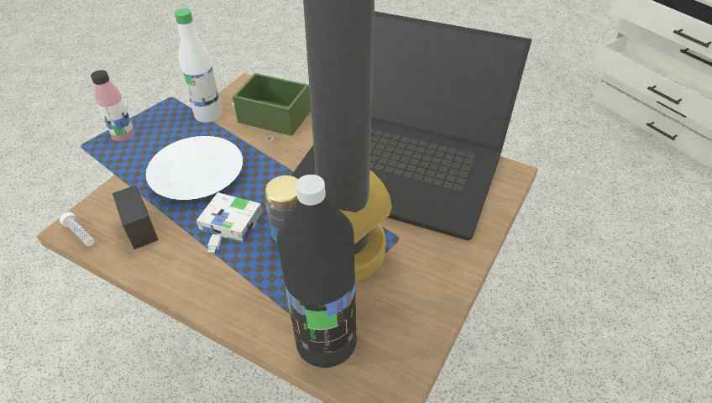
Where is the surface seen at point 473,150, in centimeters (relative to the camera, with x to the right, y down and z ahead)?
(22.7, -9.9, 105.7)

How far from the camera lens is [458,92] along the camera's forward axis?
3.480ft

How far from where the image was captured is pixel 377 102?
1116 mm

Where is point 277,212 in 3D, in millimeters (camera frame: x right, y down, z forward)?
(-123, 18, 850)

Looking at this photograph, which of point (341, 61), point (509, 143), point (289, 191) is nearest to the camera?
point (341, 61)

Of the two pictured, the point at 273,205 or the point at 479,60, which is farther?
the point at 479,60

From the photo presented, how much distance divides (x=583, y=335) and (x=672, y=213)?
2.284 feet

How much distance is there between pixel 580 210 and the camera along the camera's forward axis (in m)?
2.046

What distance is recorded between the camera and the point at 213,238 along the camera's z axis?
91.2 centimetres

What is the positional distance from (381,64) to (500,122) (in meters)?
0.265

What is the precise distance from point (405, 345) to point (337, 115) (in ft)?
1.140

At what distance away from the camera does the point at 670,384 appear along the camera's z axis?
156.4cm

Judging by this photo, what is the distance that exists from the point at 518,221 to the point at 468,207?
1137mm

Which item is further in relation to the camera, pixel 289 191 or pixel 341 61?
pixel 289 191

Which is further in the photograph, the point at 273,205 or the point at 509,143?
the point at 509,143

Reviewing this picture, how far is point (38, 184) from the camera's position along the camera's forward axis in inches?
86.21

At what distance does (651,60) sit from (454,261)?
189.5 cm

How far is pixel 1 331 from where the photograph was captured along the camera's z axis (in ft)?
5.637

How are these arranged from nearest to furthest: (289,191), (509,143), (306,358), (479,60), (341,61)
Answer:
(341,61)
(306,358)
(289,191)
(479,60)
(509,143)

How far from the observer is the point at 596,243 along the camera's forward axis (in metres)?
1.931

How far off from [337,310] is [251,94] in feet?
2.126

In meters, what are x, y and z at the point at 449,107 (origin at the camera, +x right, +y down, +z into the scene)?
(0.184, -0.186, 1.070)

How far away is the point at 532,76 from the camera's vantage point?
267.7cm
